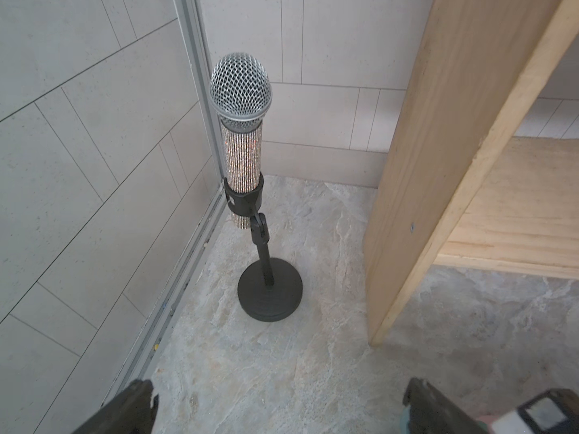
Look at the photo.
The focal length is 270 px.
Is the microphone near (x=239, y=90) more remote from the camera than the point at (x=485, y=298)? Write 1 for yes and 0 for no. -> 0
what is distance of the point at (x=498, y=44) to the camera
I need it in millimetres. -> 163
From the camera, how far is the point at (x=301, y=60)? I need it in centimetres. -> 52
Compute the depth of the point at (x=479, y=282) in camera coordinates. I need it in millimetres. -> 453
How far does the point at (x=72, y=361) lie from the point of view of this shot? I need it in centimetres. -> 32
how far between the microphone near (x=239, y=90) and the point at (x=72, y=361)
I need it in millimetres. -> 366
